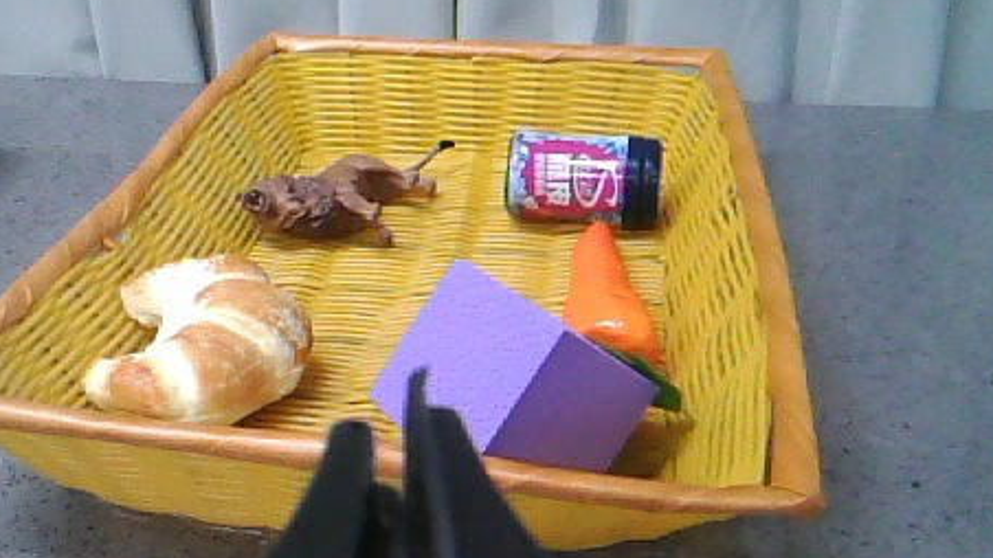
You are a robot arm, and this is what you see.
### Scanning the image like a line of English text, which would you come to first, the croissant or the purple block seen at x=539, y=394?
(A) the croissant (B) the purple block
A

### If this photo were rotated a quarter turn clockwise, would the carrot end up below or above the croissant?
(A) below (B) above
A

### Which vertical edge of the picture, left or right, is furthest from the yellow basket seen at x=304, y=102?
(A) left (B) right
B

